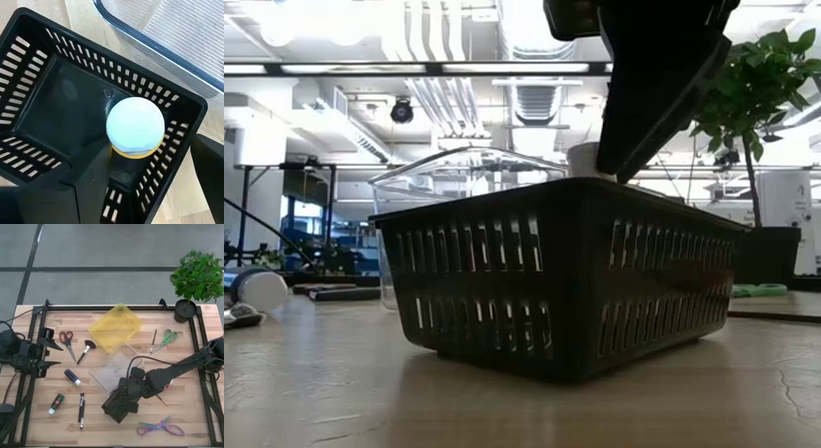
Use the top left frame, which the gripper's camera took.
Estimate the distance between the camera and the black slotted basket at (32, 118). I need it in cm. Leave out the unit.
19.2

i wonder if the white cap at (135, 124) is wider than 1.2cm
yes

Estimate how far from the lens the white cap at (135, 124) is. I need it in cm. Leave out the unit.
9.7

